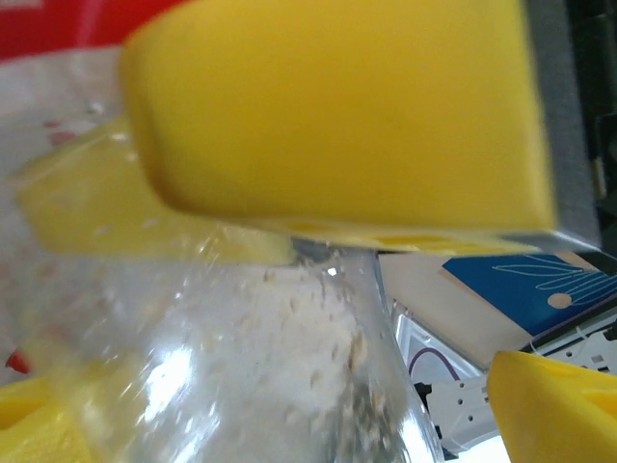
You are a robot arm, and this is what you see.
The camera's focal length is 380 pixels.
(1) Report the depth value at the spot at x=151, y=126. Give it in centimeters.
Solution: 3.3 cm
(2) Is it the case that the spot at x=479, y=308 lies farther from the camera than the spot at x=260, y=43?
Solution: Yes
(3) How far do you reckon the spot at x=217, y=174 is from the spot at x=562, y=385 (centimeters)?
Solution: 7.5 cm
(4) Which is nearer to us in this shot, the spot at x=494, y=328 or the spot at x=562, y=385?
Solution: The spot at x=562, y=385
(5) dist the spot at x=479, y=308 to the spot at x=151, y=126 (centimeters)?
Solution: 77.2 cm
